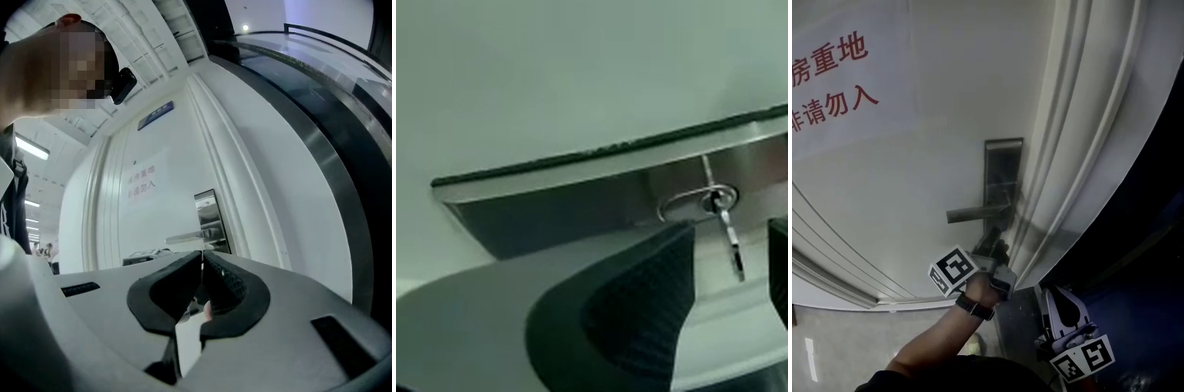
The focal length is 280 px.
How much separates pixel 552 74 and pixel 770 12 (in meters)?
0.087

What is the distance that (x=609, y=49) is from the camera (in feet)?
0.316

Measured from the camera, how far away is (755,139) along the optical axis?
10.7 cm

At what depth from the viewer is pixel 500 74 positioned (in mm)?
109

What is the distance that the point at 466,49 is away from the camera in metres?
0.105

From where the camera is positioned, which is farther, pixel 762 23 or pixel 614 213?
pixel 614 213

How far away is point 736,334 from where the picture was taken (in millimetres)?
176

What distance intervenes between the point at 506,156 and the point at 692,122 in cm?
8.2

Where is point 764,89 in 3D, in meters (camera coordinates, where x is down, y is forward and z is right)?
(-0.041, 0.098, 0.069)

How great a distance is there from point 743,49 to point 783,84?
0.026 meters

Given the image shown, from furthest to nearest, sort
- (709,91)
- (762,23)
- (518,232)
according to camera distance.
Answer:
(518,232), (709,91), (762,23)

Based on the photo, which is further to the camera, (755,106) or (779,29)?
(755,106)

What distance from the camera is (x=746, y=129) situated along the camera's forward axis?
109 millimetres

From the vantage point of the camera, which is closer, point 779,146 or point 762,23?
point 762,23

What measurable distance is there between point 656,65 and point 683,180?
5.3 centimetres

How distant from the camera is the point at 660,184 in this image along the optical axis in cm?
12.8

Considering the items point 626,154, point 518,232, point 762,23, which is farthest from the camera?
point 518,232

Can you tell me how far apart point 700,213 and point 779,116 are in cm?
6.1

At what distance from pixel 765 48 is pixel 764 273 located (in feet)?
0.427

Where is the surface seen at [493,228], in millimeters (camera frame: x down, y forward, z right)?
(17, 161, -49)

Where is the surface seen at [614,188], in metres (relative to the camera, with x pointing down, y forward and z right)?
(-0.003, 0.132, 0.010)

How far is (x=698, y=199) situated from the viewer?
13.2 centimetres

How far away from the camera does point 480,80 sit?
112 mm
